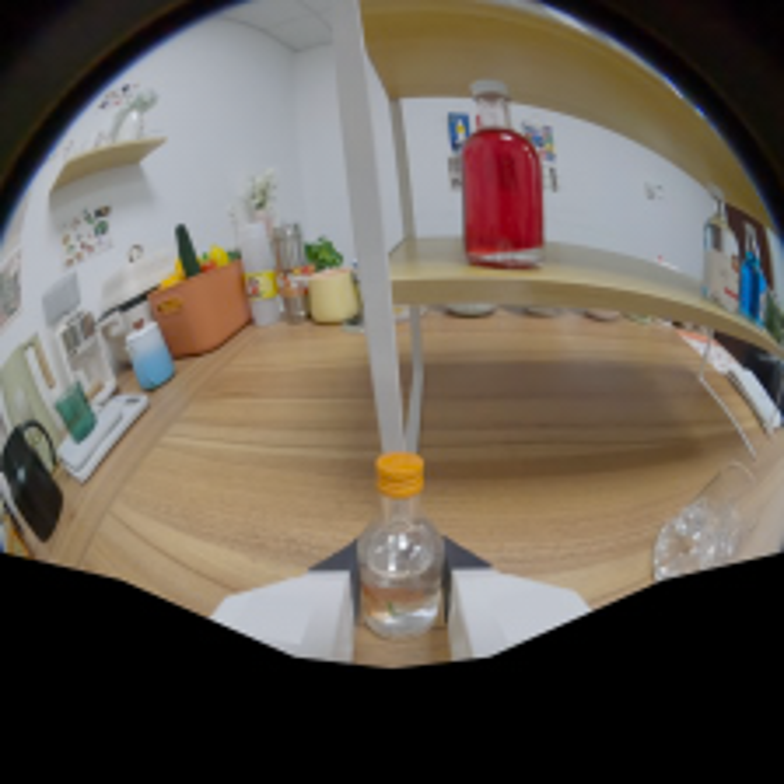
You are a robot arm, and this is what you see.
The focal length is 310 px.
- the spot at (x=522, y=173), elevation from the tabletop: 20.4 cm
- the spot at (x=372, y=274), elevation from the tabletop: 16.3 cm
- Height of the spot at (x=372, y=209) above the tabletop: 18.7 cm
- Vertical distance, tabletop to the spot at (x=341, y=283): 7.5 cm
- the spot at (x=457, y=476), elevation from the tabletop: 0.0 cm
